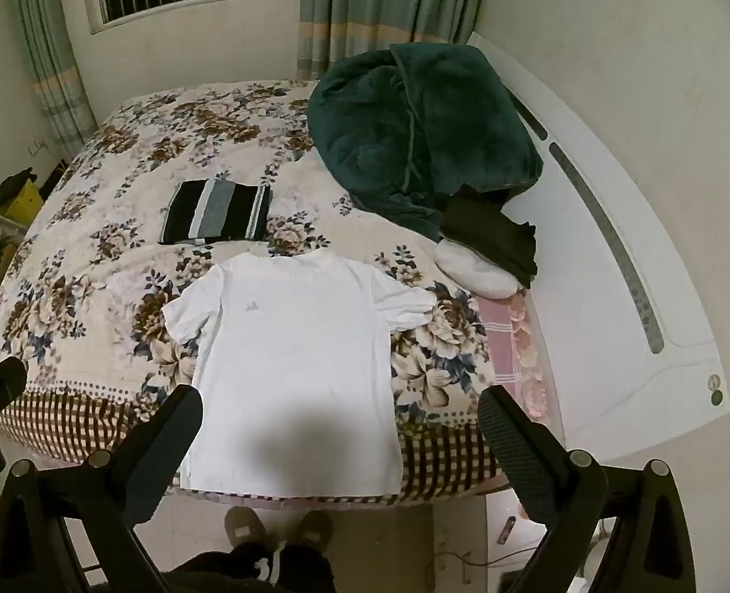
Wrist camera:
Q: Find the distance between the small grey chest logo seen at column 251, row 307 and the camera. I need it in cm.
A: 70.4cm
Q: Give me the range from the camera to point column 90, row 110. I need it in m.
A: 1.258m
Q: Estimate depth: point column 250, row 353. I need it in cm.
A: 64.5cm
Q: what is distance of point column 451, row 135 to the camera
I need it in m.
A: 0.864m
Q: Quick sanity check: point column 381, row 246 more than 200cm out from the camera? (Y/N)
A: N
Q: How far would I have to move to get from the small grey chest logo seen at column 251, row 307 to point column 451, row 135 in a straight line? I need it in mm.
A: 732mm
